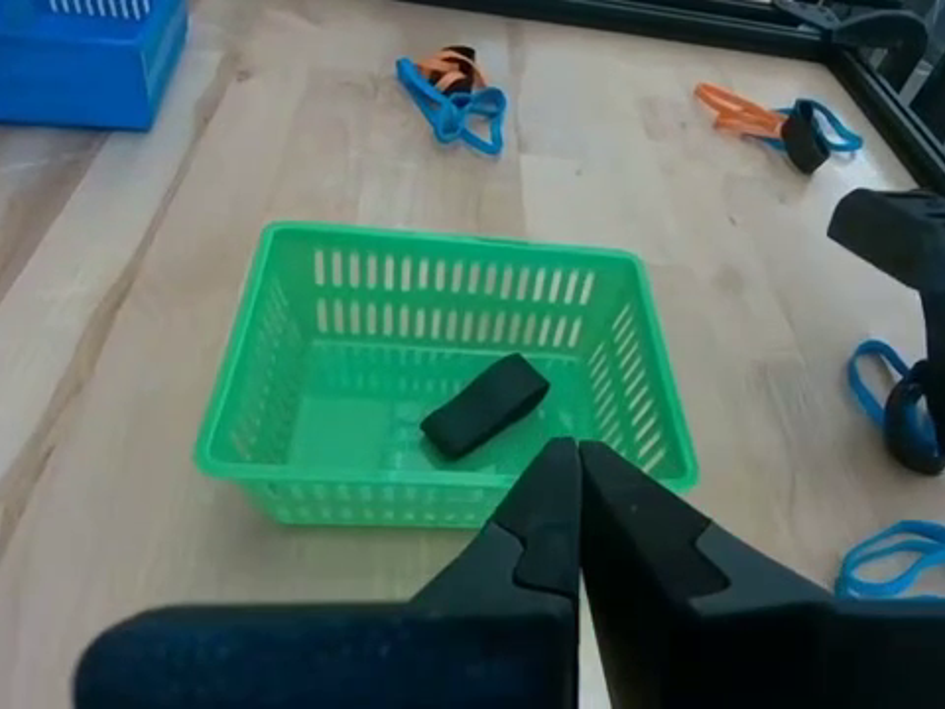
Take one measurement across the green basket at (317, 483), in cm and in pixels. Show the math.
Physical size ≈ 14.9 cm
Edge pixels: (220, 369), (678, 395)
Apparent size = √((678 - 220)² + (395 - 369)²) = 459 px
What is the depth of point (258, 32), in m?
0.455
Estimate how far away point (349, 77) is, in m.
0.435
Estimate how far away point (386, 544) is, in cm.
22.8
